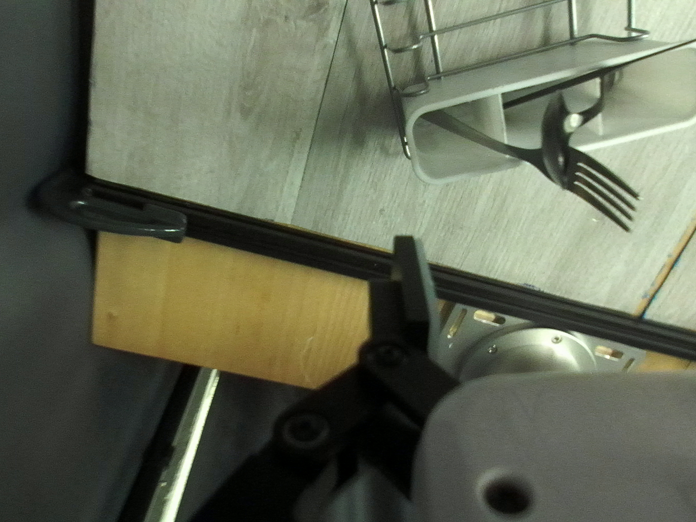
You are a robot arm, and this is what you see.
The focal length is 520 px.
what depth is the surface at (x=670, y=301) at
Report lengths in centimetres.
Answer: 44.5 centimetres
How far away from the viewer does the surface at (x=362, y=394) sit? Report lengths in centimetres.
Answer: 10.3 centimetres
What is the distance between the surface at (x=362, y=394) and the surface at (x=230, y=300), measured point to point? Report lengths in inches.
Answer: 14.0 inches
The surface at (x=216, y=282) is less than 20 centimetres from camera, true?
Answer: No
